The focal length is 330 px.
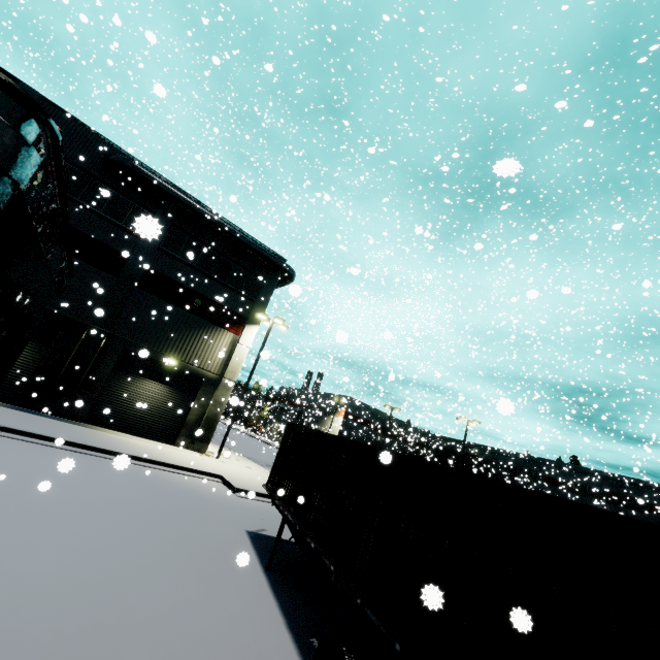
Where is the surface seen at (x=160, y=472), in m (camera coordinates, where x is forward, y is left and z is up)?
(14.13, 7.27, -6.12)

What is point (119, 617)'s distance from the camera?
199 inches

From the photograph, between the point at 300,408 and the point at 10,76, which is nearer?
the point at 10,76

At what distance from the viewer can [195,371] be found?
21.3 meters

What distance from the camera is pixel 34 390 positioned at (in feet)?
54.6

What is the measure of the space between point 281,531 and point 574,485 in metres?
52.5

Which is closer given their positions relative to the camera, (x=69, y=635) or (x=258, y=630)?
(x=69, y=635)

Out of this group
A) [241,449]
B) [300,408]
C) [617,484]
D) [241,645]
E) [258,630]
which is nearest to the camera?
[241,645]

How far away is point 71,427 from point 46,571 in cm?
1263

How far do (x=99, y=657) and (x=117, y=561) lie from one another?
2601mm

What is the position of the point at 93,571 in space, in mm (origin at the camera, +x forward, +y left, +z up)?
(5922, 4247, -4340)

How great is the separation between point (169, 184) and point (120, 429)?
15.3m

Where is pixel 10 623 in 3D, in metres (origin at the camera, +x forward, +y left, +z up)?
(4.30, 4.16, -3.82)

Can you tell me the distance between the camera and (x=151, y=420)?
65.5 ft

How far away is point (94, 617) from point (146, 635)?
829 millimetres

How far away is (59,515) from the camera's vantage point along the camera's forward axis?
7.54 metres

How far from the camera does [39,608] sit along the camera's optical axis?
15.3 feet

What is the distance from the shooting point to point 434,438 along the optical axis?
63.1 m

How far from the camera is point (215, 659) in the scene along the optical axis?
16.0 feet

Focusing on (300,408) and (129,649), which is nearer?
(129,649)

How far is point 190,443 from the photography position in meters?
20.9

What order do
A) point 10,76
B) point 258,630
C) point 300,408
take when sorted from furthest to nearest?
point 300,408 → point 10,76 → point 258,630

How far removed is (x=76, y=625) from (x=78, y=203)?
66.9ft
